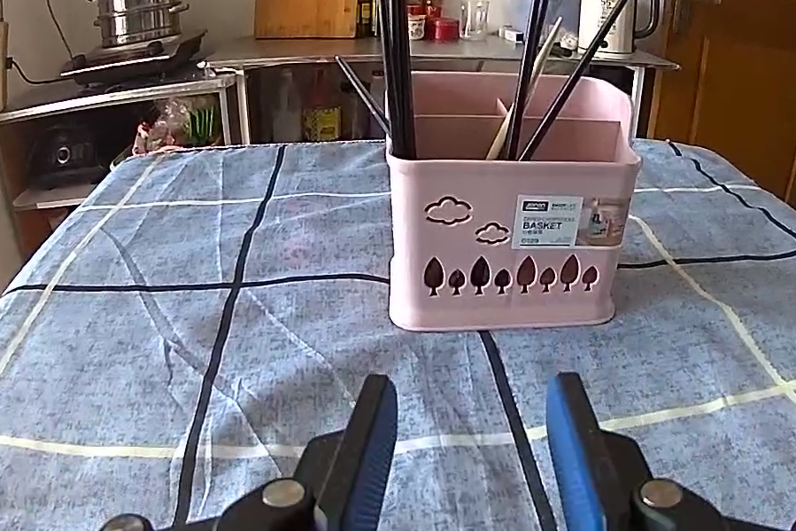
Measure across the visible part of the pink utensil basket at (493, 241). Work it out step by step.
Real size ≈ 13.7 cm
Edges: (391, 201), (629, 201)
Size in the image = 629 − 391 = 238 px
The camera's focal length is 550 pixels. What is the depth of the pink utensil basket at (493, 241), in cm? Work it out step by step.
Depth = focal length × real size / size in the image = 550 × 13.7 / 238 = 31.7 cm
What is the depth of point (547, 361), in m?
0.304
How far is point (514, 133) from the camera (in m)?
0.310
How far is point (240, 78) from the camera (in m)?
1.130
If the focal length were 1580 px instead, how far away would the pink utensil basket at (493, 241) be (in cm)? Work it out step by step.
Depth = focal length × real size / size in the image = 1580 × 13.7 / 238 = 90.9 cm
